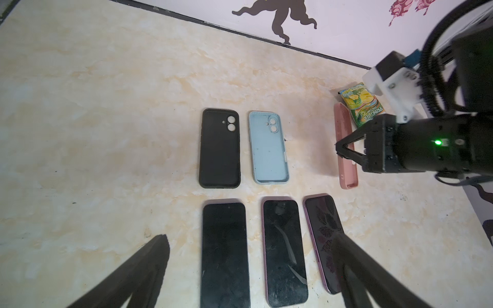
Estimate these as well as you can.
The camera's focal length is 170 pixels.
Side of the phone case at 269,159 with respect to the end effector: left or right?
Right, judging by the image.
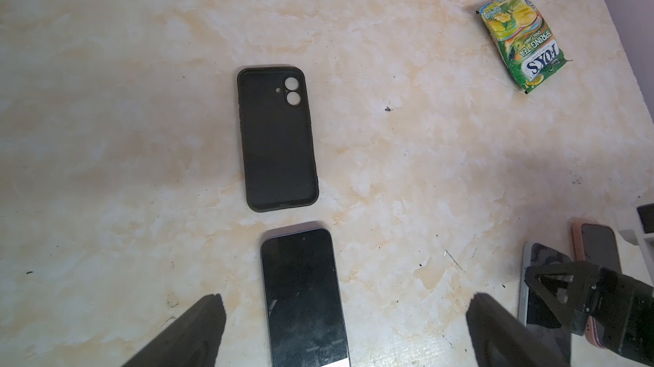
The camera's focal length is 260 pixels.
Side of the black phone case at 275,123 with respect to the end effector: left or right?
Left, judging by the image.
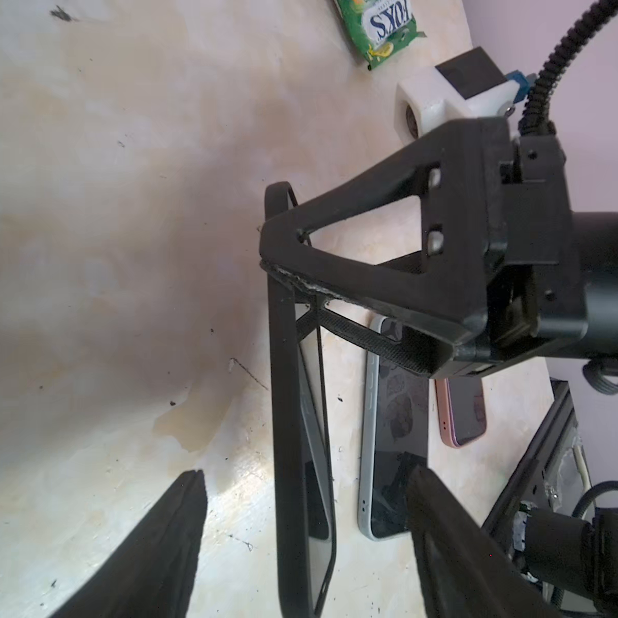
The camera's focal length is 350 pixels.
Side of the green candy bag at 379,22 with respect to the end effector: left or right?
Right, judging by the image.
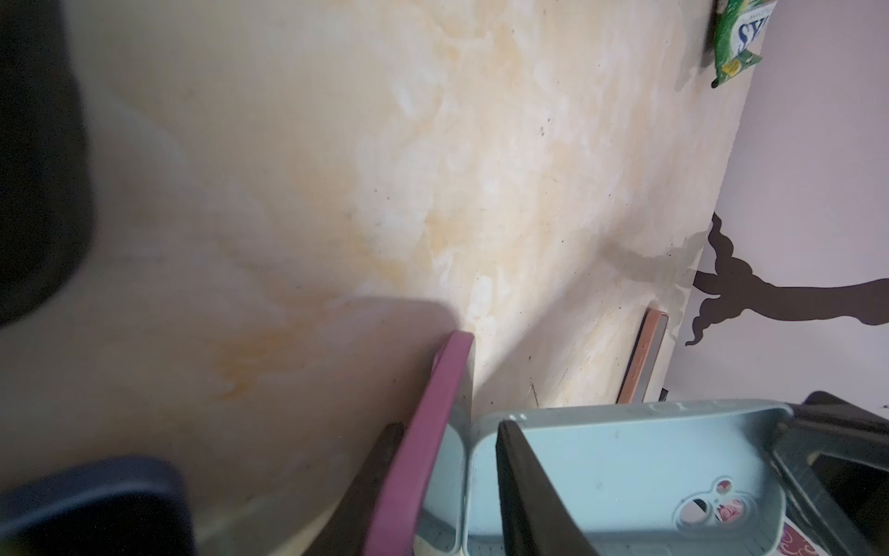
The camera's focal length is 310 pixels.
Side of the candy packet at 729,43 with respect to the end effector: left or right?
Right, judging by the image.
